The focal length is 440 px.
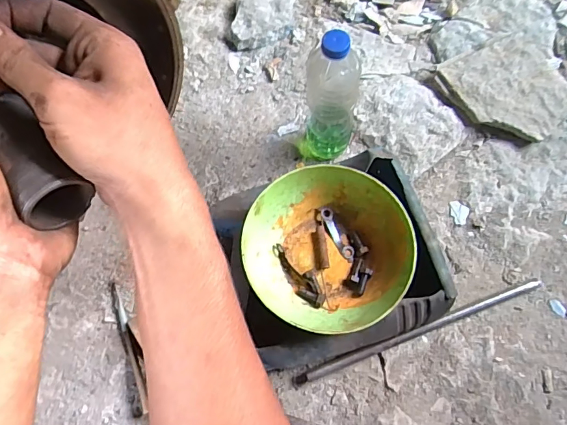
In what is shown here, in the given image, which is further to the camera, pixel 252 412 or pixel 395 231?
pixel 395 231

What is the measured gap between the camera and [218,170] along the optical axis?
2.227 feet

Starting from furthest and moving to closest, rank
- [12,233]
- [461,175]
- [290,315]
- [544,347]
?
1. [461,175]
2. [544,347]
3. [290,315]
4. [12,233]

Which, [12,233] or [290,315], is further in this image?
[290,315]

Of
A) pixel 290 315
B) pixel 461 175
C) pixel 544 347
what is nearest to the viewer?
pixel 290 315

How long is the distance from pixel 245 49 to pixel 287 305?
0.428 m

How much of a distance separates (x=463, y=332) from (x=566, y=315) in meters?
0.141

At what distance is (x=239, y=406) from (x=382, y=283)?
32.7 cm

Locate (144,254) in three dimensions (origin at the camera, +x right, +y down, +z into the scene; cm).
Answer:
(-7.6, 2.3, 24.7)

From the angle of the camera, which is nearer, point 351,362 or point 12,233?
point 12,233

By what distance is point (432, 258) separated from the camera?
0.525 m

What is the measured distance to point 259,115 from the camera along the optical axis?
702mm

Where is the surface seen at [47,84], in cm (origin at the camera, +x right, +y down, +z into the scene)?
(-11.5, -6.2, 22.2)

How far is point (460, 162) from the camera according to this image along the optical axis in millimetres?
657

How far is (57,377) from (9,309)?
1.400 ft

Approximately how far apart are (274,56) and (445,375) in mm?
540

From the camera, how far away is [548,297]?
586 millimetres

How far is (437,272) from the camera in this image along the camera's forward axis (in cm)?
51.9

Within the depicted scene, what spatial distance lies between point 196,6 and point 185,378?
26.95 inches

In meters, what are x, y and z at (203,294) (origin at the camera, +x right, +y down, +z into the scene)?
(-0.043, 0.045, 0.243)

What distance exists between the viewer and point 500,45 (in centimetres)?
67.7

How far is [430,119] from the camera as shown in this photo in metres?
0.661

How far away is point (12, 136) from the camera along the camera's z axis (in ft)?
0.813
